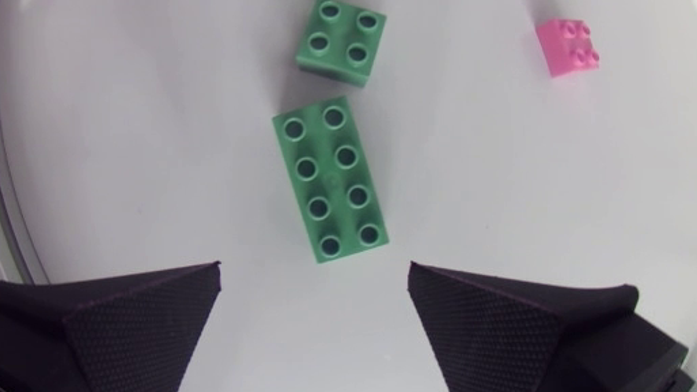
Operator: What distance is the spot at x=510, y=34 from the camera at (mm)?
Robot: It's 139 millimetres away.
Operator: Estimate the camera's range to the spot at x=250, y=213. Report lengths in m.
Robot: 0.139 metres from the camera.
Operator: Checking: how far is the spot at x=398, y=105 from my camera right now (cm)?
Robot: I'd estimate 13.9 centimetres.
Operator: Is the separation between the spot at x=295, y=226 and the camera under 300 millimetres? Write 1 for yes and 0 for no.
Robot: 1
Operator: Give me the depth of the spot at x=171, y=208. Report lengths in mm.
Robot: Roughly 136 millimetres from the viewpoint.
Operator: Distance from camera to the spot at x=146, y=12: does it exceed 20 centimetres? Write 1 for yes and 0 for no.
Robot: 0
